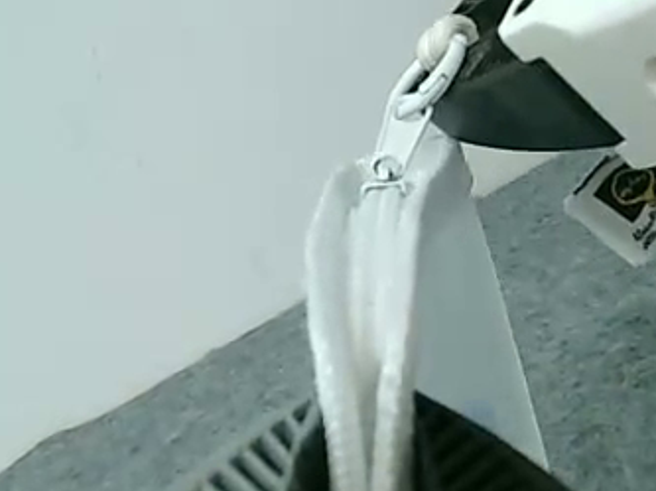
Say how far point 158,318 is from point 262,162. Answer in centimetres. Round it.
around 12 centimetres

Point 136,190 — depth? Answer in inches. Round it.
around 21 inches

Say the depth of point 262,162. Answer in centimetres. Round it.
around 55 centimetres

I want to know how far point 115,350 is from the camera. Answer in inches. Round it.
around 23 inches

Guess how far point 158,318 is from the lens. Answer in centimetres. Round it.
around 58 centimetres

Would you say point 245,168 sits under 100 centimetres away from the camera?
yes

